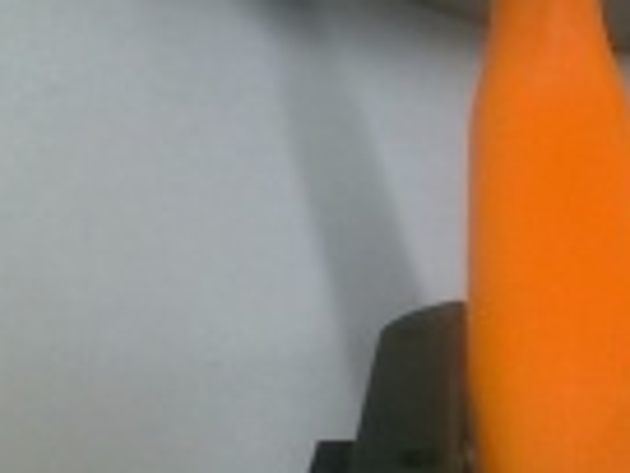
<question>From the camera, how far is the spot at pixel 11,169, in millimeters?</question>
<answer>226 mm</answer>
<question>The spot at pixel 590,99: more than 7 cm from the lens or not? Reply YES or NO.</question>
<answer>YES</answer>
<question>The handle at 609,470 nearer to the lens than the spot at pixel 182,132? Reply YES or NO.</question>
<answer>YES</answer>
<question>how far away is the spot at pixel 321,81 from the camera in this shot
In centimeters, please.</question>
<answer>24.9 cm</answer>
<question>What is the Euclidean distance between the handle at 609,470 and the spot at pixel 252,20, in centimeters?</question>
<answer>20.8 cm</answer>
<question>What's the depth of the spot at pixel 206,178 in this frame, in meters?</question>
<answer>0.223 m</answer>
